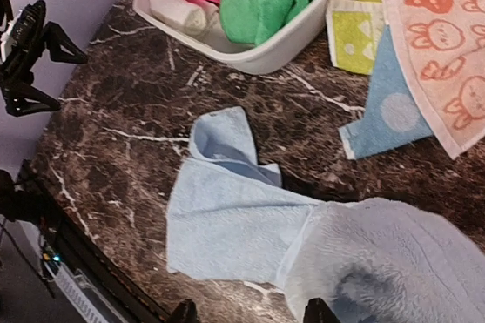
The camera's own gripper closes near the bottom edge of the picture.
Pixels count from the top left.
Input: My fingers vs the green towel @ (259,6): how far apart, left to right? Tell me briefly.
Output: Roughly 0.4 inches right for the green towel @ (259,6).
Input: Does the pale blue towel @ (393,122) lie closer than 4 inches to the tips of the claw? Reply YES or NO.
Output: NO
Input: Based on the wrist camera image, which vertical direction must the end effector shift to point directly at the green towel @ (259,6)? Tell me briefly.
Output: Move up in the image.
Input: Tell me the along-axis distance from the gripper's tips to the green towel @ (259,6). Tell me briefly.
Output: 11.7 inches in the pointing direction.
